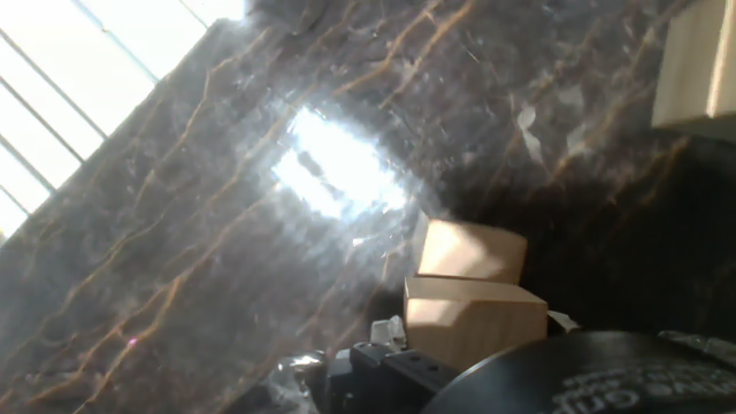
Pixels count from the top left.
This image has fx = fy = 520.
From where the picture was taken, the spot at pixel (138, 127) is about 0.307 meters away.
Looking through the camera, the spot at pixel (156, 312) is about 0.309 meters away.
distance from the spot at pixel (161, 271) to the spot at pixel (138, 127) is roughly 0.086 meters
